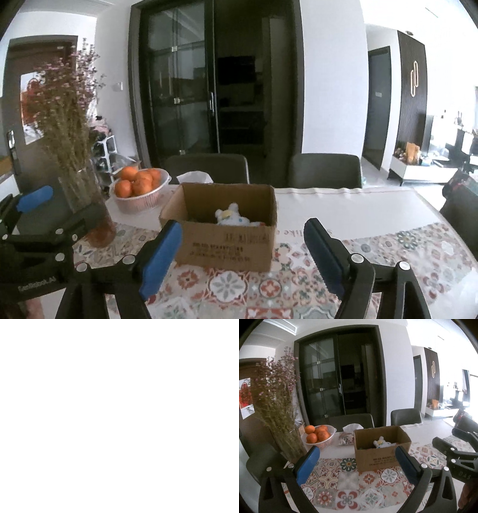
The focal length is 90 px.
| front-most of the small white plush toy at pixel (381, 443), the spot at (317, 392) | the small white plush toy at pixel (381, 443) |
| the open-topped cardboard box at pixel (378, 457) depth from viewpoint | 34.0 centimeters |
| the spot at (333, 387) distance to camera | 147.2 centimeters |
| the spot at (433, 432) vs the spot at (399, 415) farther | the spot at (399, 415) |
